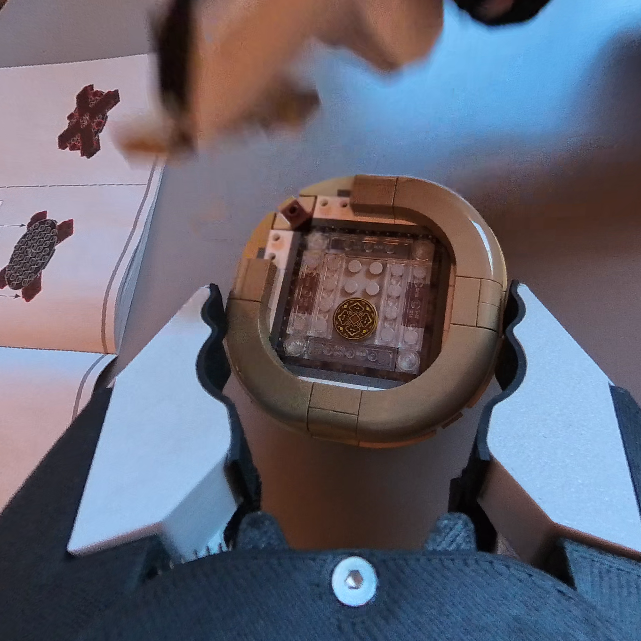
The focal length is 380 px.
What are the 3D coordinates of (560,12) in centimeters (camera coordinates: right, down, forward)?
(13.3, -16.8, 18.9)

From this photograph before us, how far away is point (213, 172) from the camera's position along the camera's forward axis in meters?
0.225

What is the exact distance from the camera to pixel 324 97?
218 millimetres

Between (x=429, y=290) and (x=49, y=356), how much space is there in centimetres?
20.1

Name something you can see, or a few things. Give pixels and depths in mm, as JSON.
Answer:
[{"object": "open instruction booklet", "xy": [36, 207], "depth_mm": 251}, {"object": "gold-patterned round tile", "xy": [355, 319], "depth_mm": 133}, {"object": "small dark red brick", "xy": [296, 212], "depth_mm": 147}, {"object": "round lego build", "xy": [423, 408], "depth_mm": 111}]

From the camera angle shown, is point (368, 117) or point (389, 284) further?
point (368, 117)

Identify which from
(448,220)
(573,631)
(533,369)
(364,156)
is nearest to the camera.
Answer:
(573,631)

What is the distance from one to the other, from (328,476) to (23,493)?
0.114 metres

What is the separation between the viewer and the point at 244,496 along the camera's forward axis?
81 millimetres

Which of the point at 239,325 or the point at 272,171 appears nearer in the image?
the point at 239,325

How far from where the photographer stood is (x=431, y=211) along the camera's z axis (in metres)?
0.127

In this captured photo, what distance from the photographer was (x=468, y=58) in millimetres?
198

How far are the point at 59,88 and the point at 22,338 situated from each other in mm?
173

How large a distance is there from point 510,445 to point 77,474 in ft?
0.261

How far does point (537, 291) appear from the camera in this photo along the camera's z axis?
15.8cm

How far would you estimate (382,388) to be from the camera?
0.410 feet

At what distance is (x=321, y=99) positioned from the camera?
0.220 m

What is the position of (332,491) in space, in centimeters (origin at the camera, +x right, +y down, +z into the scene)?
(0.8, 7.3, 16.2)
